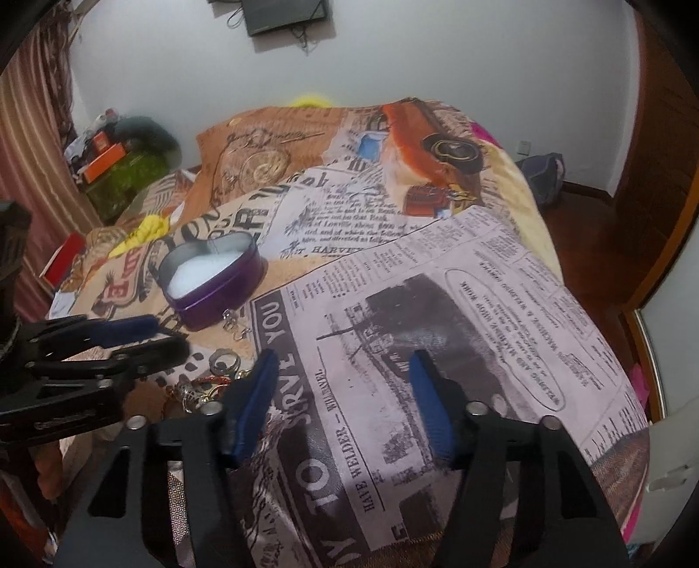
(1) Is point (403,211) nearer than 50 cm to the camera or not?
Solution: yes
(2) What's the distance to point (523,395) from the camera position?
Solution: 12.2 cm
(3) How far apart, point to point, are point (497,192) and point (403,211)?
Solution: 31.3 cm
